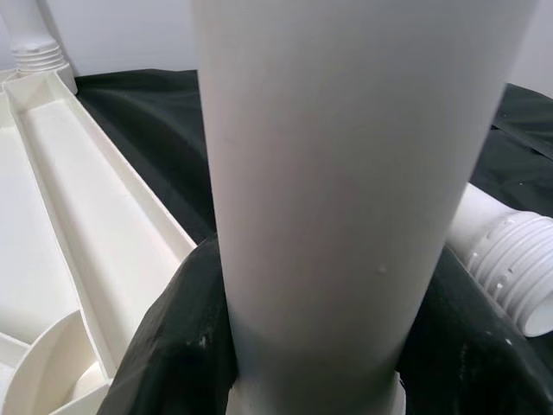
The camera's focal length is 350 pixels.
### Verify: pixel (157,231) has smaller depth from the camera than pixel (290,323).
no

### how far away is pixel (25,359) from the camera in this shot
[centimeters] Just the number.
12.5

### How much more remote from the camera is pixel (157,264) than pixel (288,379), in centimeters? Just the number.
11.9

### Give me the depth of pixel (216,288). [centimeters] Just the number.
6.1

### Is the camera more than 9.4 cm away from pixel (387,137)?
no

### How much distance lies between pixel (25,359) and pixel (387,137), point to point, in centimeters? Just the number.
14.6

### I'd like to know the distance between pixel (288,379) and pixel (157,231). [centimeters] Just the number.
15.5

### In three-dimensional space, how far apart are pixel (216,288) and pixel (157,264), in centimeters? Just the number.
13.0

